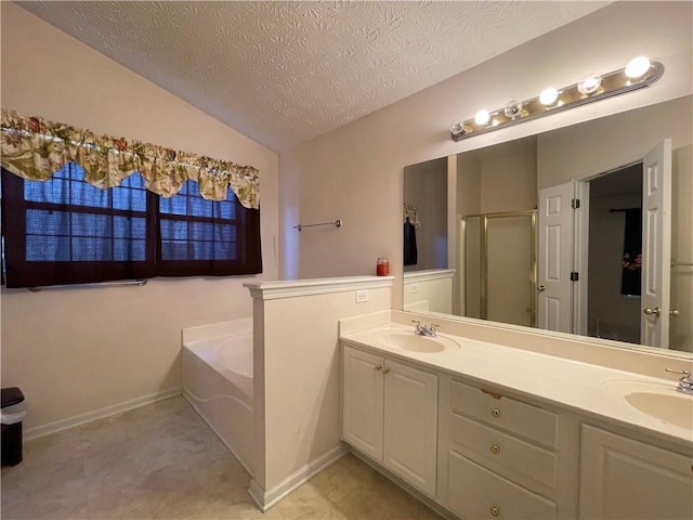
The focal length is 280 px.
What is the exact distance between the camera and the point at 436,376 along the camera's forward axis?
129 cm

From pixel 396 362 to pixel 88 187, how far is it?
7.93 feet

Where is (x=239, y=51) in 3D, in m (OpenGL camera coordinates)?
(-0.67, 1.31, -1.77)

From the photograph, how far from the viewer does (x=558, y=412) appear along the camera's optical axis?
0.97 meters

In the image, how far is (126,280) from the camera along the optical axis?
7.29 ft

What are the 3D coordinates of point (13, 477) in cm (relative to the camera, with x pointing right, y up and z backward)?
(-186, -121, -158)

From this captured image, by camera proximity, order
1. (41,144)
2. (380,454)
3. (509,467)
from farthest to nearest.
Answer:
(41,144), (380,454), (509,467)

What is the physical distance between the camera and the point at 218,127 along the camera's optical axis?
8.89 ft

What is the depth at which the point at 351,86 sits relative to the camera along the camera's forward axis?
6.36ft

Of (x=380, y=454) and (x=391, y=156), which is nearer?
(x=380, y=454)

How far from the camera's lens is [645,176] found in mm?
1190

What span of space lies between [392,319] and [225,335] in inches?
67.7

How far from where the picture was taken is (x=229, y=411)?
6.03 feet

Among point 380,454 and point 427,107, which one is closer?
point 380,454

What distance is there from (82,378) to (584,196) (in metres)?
3.41

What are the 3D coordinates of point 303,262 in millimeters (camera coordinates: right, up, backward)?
(-438, -28, -2893)

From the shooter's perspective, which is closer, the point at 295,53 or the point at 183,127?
the point at 295,53

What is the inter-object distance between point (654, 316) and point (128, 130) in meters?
3.43

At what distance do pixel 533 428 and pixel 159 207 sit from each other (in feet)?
9.12

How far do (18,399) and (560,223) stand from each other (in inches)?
126

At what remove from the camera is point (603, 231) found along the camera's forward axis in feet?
4.25

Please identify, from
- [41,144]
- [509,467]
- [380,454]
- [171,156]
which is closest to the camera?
[509,467]

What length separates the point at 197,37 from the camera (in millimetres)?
1727
